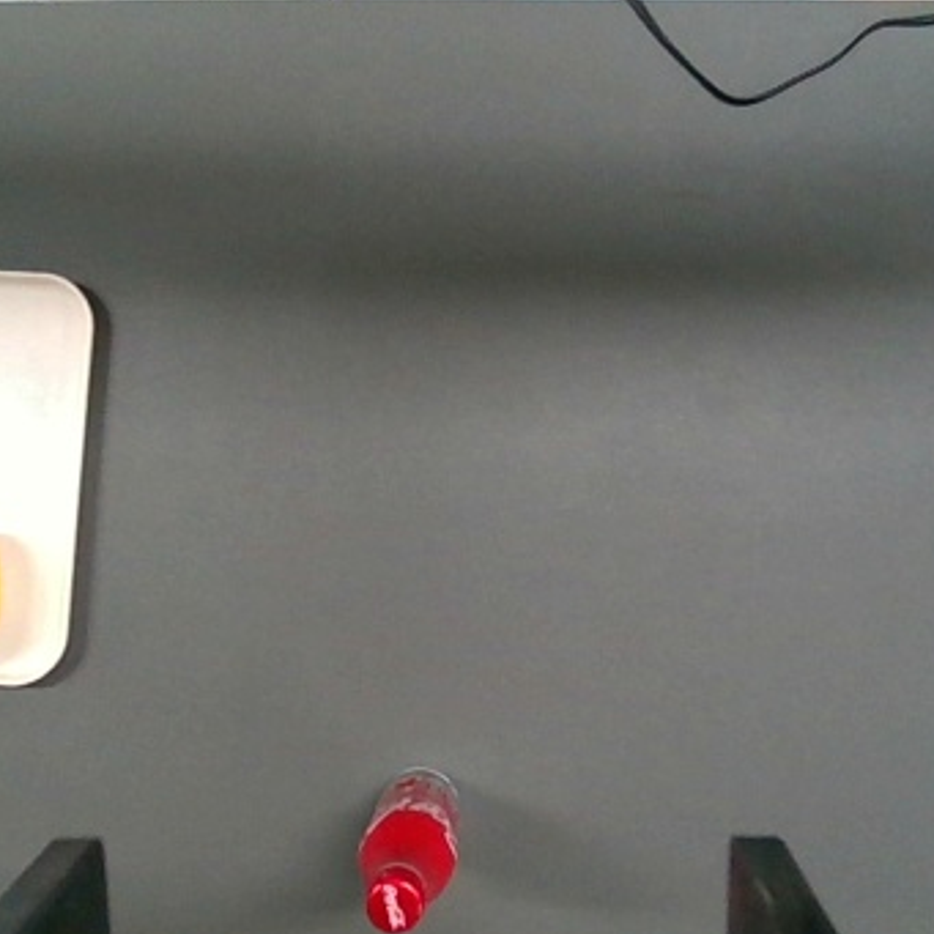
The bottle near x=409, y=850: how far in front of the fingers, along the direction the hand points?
37.0 cm
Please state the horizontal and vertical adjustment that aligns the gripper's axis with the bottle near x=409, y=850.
left: 2.5 cm; down: 18.0 cm
